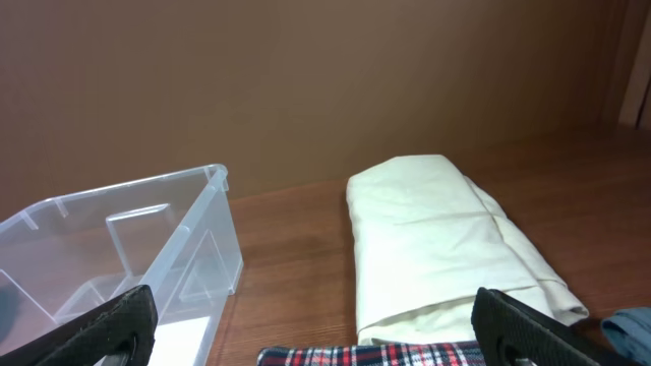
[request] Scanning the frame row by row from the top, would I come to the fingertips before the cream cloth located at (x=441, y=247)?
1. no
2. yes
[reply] 1
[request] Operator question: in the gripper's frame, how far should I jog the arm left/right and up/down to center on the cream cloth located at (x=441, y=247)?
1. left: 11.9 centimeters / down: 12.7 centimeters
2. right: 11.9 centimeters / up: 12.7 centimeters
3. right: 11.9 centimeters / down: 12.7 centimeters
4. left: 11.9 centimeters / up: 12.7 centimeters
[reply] 3
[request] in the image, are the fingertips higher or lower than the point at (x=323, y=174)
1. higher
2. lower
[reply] 2
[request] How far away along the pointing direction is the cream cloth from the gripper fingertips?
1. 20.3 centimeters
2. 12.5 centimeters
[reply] 1
